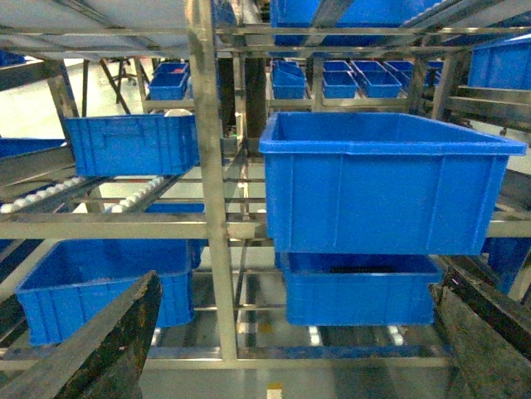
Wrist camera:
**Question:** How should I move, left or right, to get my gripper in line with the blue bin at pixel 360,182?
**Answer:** right

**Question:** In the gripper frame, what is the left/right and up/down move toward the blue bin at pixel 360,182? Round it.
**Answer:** right: 11 centimeters, down: 14 centimeters

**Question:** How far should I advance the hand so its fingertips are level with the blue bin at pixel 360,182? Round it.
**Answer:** 34 centimeters

